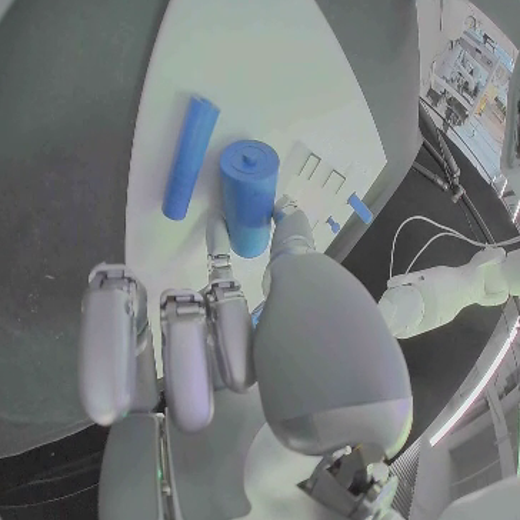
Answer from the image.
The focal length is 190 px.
### Estimate the physical length of the slimmer blue rod from the picture. Give it in centimeters.
about 5.1cm

### What distance separates the slimmer blue rod from the camera? Give it in centimeters.
about 7.7cm

